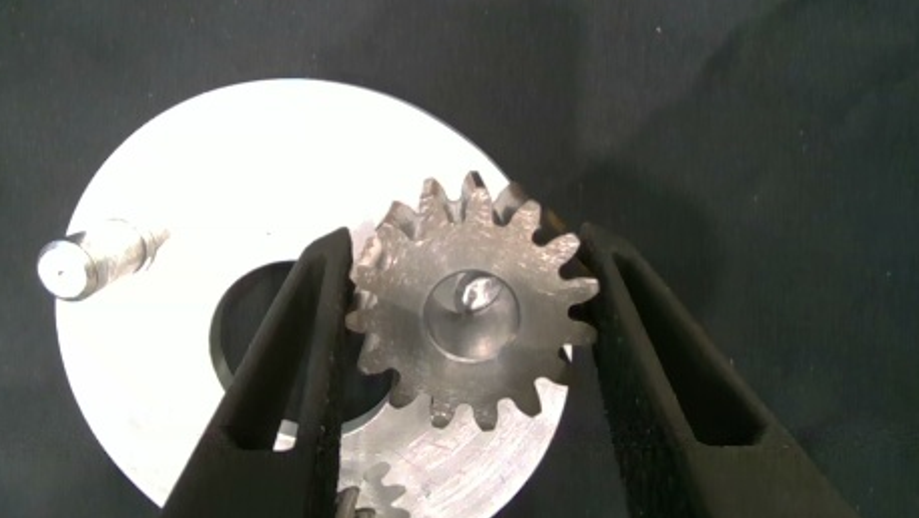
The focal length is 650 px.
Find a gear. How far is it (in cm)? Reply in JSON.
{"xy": [466, 298], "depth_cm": 11.1}
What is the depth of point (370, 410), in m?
0.18
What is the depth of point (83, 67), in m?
0.16
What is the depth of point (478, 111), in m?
0.15
